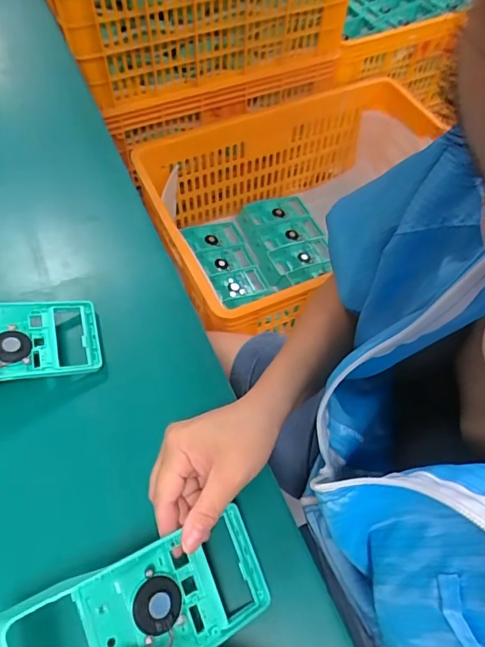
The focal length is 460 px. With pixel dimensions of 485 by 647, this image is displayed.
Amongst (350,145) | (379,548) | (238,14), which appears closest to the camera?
(379,548)

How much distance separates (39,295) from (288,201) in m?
0.954

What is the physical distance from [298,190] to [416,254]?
1082 mm

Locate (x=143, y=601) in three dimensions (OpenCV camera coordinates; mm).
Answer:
(-68, 191, 316)

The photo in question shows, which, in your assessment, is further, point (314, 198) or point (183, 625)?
point (314, 198)

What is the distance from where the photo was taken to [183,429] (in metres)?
0.338

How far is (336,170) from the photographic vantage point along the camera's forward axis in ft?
4.450

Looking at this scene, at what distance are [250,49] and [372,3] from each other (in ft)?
2.321

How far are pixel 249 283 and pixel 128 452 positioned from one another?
2.467 ft

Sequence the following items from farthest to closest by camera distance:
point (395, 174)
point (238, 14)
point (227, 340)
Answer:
point (238, 14), point (227, 340), point (395, 174)

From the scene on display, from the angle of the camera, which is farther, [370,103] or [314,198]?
[314,198]

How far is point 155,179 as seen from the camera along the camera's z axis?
3.591 feet

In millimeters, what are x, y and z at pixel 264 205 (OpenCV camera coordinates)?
(63, -334, 1303)

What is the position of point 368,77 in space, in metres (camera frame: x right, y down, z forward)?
(0.370, -0.722, 1.352)

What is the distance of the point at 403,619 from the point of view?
0.942 ft

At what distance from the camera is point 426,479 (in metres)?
0.217

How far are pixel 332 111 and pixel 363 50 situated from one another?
267 mm

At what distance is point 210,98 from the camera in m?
1.137

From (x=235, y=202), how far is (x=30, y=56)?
608 millimetres

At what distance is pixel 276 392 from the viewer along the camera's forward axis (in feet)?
1.202

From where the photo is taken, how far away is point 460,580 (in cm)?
25.2

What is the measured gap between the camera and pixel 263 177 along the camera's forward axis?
48.75 inches

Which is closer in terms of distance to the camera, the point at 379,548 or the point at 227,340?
the point at 379,548
